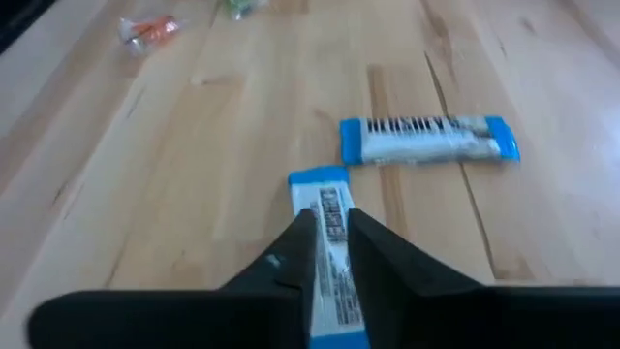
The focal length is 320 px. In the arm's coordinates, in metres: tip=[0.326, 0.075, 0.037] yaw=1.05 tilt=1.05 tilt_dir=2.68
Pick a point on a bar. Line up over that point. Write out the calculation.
Bar: at (325, 207)
Going straight down, the gripper lands at: (340, 264)
Gap right in the picture ≈ -0.005 m
Gap up in the picture ≈ 0.028 m
Picture right, in the arm's axes = (cos(yaw), sin(yaw)) = (cos(1.05), sin(1.05)) = (0.498, 0.867)
Picture up, in the arm's axes = (-sin(yaw), cos(yaw)) = (-0.867, 0.498)
Move = gap right × picture right + gap up × picture up = -0.005 × (0.498, 0.867) + 0.028 × (-0.867, 0.498) = (-0.027, 0.010) m
New position = tip + move = (0.326, 0.075) + (-0.027, 0.010) = (0.299, 0.085) m
Distance to move = √((-0.027)² + 0.010²) = 0.029 m
Lined up already (within 0.02 m)? 0.029 ≥ 0.02, so no
